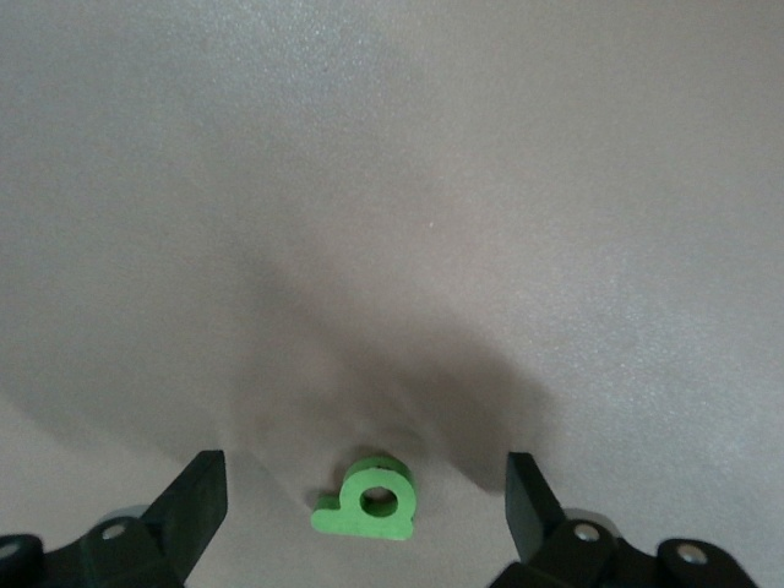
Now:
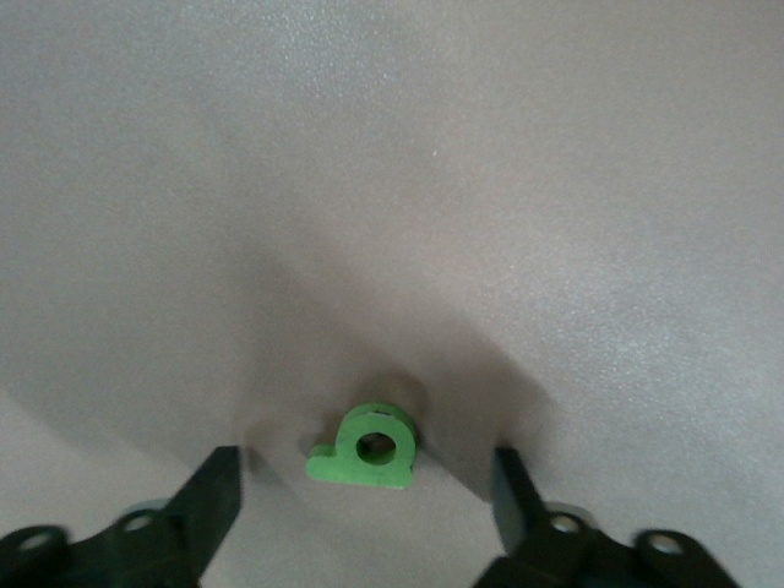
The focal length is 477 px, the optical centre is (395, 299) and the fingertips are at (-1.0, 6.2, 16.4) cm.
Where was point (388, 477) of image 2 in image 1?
[390, 529]
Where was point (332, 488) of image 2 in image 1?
[336, 538]
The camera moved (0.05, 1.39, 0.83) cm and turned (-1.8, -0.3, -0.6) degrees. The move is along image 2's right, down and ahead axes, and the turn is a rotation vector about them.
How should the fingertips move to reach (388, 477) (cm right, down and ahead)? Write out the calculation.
Match in image 1: (390, 529)
Lens distortion: small
Without the rotation = (390, 529) rotated by (1.8, 0.3, 0.6) degrees = (390, 511)
Shift in y = 511 − 477 = 34 px
Pixels from centre = 511 − 299 = 212 px
Depth = (focal length × move down − pixels from centre × move ahead) / shift = (477 × 1.39 − 212 × 0.83) / 34 = (663.03 − 175.96) / 34 = 487.07 / 34 = 14.3 cm
Right of the camera = (x − centre x) × depth / focal length = (388 − 395) × 14.3 / 477 = -0.2 cm
Down from the camera = (y − centre y) × depth / focal length = (477 − 299) × 14.3 / 477 = 5.3 cm
From the fingertips = (right, down, depth) − fingertips = (-0.2, 5.3, 14.3) − (-1.0, 6.2, 16.4) = (0.8, -0.9, -2.1) cm
Between the fingers? maybe
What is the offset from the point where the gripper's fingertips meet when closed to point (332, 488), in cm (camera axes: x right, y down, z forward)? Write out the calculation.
Match in image 1: (336, 538)
Lens distortion: small
Without the rotation = (336, 538) rotated by (1.8, 0.3, 0.6) degrees = (337, 519)
Shift in y = 519 − 488 = 31 px
Pixels from centre = 519 − 299 = 220 px
Depth = (focal length × move down − pixels from centre × move ahead) / shift = (477 × 1.39 − 220 × 0.83) / 31 = (663.03 − 182.6) / 31 = 480.43 / 31 = 15.5 cm
Right of the camera = (x − centre x) × depth / focal length = (332 − 395) × 15.5 / 477 = -2.0 cm
Down from the camera = (y − centre y) × depth / focal length = (488 − 299) × 15.5 / 477 = 6.1 cm
From the fingertips = (right, down, depth) − fingertips = (-2.0, 6.1, 15.5) − (-1.0, 6.2, 16.4) = (-1.0, -0.1, -0.9) cm
Between the fingers? yes
